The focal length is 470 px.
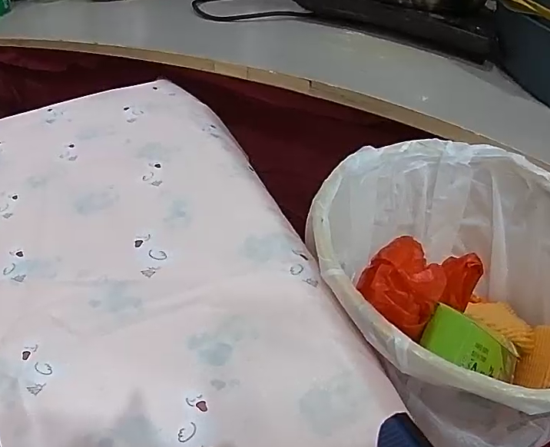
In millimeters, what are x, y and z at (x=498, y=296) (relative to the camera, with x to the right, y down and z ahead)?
(217, 62, 415)

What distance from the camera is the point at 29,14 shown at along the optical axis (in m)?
0.77

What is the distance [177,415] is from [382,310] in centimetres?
11.7

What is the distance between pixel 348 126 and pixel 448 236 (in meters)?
0.16

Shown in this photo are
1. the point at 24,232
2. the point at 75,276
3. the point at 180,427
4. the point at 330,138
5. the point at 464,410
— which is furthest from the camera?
the point at 330,138

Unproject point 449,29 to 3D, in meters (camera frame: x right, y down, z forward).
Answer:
(0.229, -0.247, 0.538)

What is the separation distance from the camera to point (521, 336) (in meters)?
0.36

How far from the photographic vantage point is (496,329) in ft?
1.14

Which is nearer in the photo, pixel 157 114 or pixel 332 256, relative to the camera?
pixel 332 256

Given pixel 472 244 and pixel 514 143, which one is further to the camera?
pixel 472 244

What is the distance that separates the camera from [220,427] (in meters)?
0.20

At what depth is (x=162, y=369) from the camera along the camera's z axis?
0.738ft

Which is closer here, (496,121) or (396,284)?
(396,284)

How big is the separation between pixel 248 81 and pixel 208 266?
0.929 ft

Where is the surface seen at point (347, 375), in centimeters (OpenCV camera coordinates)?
(3.8, 7.4, 22.6)

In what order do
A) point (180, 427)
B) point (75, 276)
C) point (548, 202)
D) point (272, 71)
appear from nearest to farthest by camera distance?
point (180, 427) → point (75, 276) → point (548, 202) → point (272, 71)

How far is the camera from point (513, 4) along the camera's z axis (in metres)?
0.45

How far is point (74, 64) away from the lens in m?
0.66

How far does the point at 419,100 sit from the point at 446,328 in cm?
26.0

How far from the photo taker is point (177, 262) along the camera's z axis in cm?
28.7

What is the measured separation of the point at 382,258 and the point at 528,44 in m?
0.40

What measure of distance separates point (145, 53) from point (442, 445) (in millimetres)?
509

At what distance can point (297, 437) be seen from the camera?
19.9 centimetres
